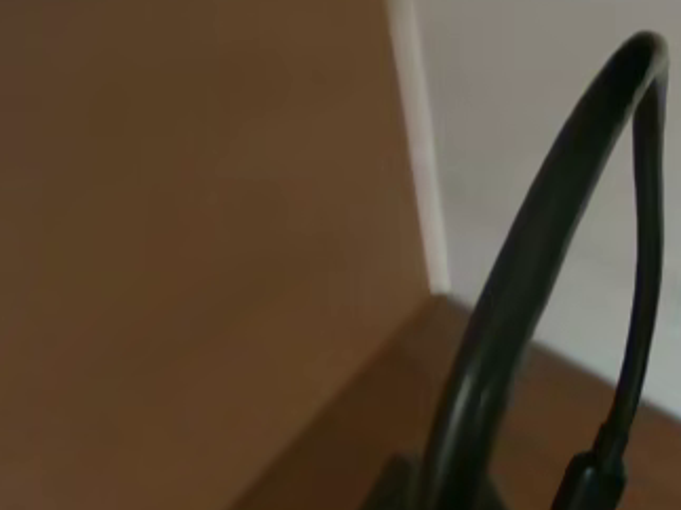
In this image, the depth of the surface at column 36, row 489 is roughly 38 centimeters.
Of the surface at column 517, row 289 and the surface at column 203, row 186, the one farther from the camera is the surface at column 203, row 186.
Of the surface at column 437, row 386 and the surface at column 169, row 100, the camera is closer to the surface at column 169, row 100.
A straight line from the surface at column 351, row 291 to the surface at column 36, row 489 would be 25 centimeters long.
The z-distance from the camera to the surface at column 351, row 291 is 54 centimeters.
From the lens, the surface at column 190, row 321 is about 42 centimeters away.
